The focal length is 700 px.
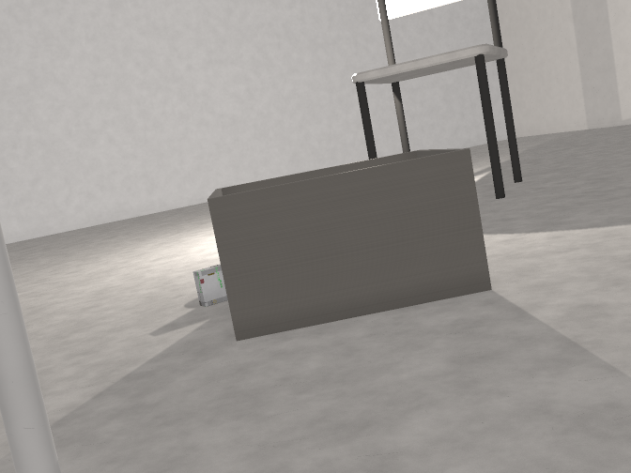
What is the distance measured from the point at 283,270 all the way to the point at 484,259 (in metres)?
0.31

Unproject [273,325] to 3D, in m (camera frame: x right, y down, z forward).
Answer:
(-0.064, 0.135, 1.063)

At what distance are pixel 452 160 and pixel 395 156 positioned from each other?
0.952 ft

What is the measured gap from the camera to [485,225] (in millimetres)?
1696

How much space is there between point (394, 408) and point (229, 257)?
425mm

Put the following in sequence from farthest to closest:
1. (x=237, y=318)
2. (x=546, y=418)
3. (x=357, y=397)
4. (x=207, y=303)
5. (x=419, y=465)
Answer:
(x=207, y=303)
(x=237, y=318)
(x=357, y=397)
(x=546, y=418)
(x=419, y=465)

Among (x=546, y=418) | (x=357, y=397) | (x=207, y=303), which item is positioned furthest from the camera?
(x=207, y=303)

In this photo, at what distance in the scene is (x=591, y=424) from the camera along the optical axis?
59.5 cm

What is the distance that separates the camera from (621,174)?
2.19 meters

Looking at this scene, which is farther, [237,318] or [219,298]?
[219,298]

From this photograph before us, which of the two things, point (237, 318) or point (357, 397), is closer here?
point (357, 397)

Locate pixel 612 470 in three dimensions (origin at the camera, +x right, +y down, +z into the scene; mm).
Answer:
(216, 170, 519)

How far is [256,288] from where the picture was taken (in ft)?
3.46

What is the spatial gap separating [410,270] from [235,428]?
17.50 inches

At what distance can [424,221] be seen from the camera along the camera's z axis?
1067 mm

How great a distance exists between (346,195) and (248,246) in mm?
166

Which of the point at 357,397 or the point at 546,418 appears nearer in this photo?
the point at 546,418

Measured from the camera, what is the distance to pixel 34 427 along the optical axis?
460 millimetres

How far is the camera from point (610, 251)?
119.6cm

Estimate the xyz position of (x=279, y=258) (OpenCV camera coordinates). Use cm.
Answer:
(-5.4, 3.3, 105.2)

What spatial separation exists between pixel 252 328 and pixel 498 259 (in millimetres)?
501

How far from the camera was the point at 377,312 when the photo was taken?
1076 mm

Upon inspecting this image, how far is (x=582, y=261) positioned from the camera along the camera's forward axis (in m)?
1.17
